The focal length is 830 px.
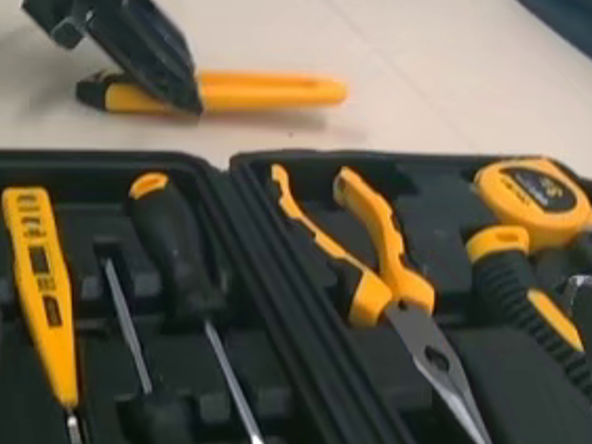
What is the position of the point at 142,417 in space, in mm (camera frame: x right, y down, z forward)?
(-44, 56, 236)

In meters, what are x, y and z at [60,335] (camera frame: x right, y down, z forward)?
(-0.074, 0.036, 0.258)

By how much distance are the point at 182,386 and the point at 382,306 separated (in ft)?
0.275

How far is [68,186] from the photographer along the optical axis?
0.328 m

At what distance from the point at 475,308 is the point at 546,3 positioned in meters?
0.504

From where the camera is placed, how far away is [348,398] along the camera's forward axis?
25.6 centimetres

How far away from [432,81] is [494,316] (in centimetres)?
28.2

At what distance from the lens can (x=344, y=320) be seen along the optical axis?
0.303 meters

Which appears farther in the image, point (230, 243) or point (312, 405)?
point (230, 243)

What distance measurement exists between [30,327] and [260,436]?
8.1cm

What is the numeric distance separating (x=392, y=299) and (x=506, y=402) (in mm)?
56

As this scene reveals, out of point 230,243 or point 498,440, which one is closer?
point 498,440

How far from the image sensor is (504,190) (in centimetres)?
38.6

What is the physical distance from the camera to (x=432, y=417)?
0.889 ft

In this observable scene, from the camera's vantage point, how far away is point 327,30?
60.3cm

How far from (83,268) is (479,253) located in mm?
160

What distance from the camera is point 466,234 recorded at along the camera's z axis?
36.4 cm

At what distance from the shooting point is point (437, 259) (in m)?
0.336

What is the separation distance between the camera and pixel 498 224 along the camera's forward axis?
1.219 feet

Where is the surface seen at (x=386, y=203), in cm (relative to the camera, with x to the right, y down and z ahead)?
(3.8, -0.8, 35.8)
